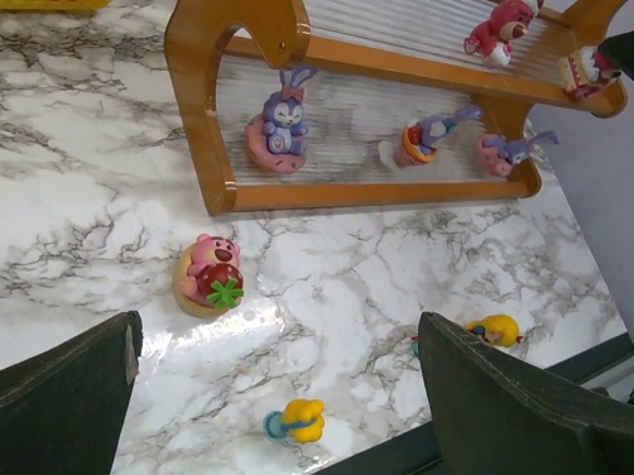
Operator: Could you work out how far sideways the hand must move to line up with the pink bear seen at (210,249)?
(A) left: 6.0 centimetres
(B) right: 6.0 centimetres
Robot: A
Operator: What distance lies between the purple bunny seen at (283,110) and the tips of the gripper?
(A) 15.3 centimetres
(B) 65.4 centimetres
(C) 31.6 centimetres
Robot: C
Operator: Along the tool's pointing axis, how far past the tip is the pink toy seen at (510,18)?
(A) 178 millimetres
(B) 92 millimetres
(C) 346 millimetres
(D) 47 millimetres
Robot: C
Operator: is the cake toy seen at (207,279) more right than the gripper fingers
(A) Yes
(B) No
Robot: B
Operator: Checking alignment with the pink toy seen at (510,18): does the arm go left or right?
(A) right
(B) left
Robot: A
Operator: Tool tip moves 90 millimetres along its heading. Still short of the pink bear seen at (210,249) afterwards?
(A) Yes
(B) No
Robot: A
